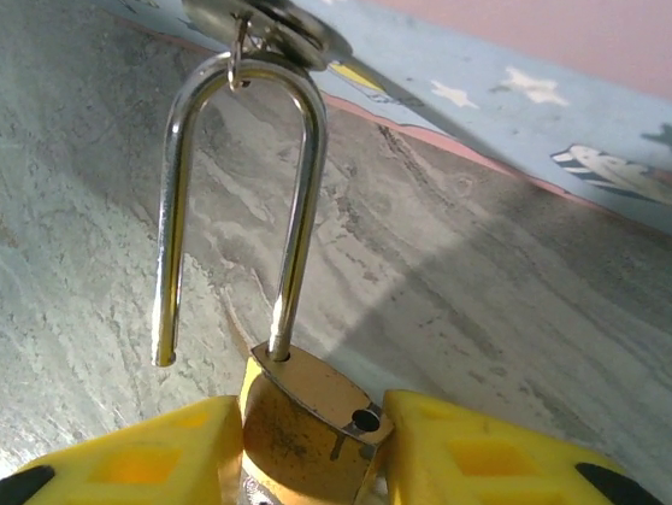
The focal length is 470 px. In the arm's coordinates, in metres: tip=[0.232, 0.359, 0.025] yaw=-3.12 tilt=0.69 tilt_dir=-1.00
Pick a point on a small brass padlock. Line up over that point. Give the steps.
Small brass padlock: pixel (308, 432)
Where the gripper would land: (315, 415)
Error right in the picture ≈ 0.004 m
Error up in the picture ≈ 0.001 m
Picture right, in the arm's axes = (cos(yaw), sin(yaw)) = (cos(-3.12), sin(-3.12)) = (-1.000, -0.022)
Picture up, in the arm's axes = (-sin(yaw), cos(yaw)) = (0.022, -1.000)
Move = error right × picture right + error up × picture up = 0.004 × (-1.000, -0.022) + 0.001 × (0.022, -1.000) = (-0.004, -0.001) m
Target = tip + move = (0.232, 0.359) + (-0.004, -0.001) = (0.228, 0.358) m
Length of the move = √((-0.004)² + (-0.001)²) = 0.004 m
Lined up before the move (within 0.02 m)? 0.004 < 0.02, so yes
